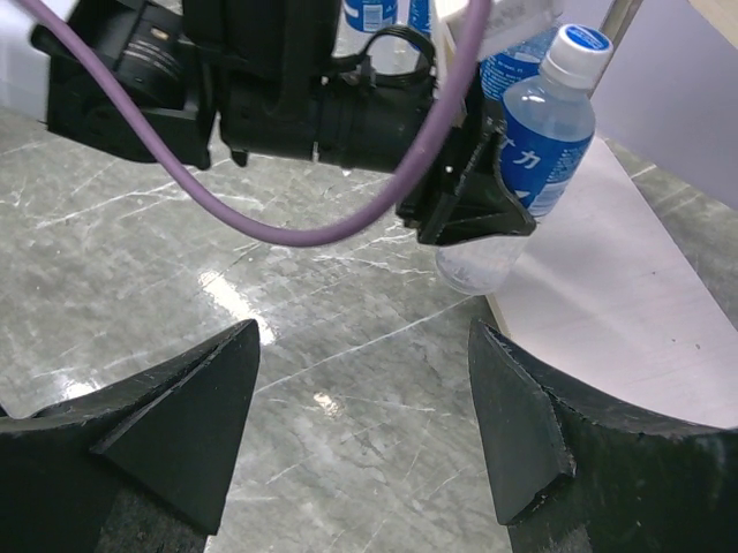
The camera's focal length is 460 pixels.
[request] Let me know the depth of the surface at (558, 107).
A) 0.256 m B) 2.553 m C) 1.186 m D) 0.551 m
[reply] A)
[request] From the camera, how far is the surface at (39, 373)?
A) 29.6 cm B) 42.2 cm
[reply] B)
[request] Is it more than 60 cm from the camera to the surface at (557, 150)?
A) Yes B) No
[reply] B)
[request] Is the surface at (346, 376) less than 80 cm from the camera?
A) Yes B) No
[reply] A)
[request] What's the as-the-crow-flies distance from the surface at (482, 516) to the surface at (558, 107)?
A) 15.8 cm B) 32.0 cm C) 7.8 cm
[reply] B)
